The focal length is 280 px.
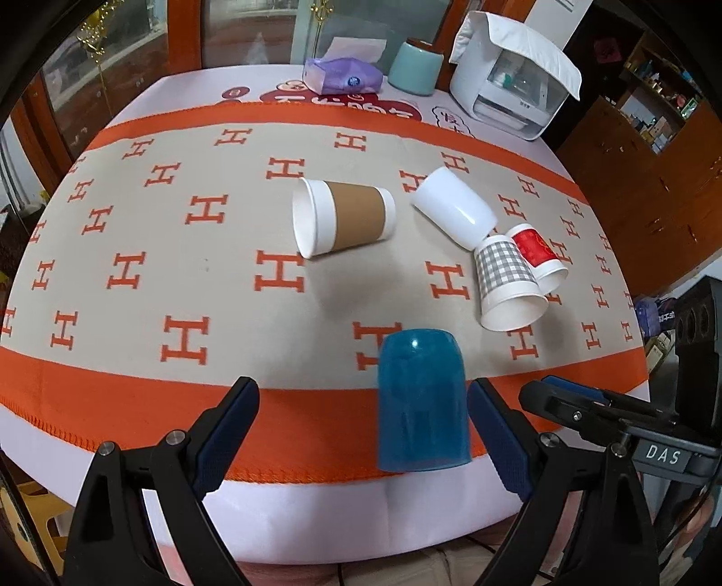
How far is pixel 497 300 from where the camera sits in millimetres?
232

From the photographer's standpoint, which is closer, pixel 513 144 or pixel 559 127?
pixel 513 144

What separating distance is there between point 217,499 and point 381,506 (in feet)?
0.443

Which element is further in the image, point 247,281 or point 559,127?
point 559,127

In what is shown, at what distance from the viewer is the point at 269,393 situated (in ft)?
0.676

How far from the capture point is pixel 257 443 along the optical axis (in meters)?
0.188

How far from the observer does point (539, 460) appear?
0.198 ft

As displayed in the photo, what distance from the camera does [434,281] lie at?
0.283 m

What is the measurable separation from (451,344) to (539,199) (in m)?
0.426

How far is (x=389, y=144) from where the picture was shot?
373 millimetres

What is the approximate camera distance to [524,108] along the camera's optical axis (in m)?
0.442

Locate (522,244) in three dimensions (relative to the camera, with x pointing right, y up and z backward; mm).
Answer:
(191, 71, -279)

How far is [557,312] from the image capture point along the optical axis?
1.029 feet

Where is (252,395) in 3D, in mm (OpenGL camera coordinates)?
(-45, -37, -105)

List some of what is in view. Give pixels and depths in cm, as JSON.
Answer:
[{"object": "purple tissue pack", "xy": [340, 75], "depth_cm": 38.4}, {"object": "red cup", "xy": [539, 253], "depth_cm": 26.4}, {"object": "translucent blue cup", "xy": [422, 401], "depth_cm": 17.5}, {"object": "grey checked cup", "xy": [506, 277], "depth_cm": 23.5}, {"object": "orange-and-beige H-pattern cloth", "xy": [180, 253], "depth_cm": 23.4}, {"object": "brown-sleeved paper cup", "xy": [342, 217], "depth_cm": 22.2}]

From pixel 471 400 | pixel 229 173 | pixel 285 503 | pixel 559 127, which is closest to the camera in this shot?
pixel 471 400

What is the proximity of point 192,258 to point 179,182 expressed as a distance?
0.126 metres

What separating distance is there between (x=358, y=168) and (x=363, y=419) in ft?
0.976
